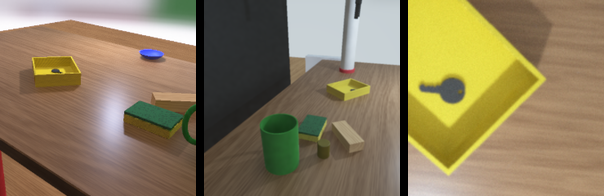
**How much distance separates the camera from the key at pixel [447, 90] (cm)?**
42.7

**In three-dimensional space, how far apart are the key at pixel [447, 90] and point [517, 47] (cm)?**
7.4

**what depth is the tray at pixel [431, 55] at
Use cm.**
42.0

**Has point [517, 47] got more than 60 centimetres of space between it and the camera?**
Nope.

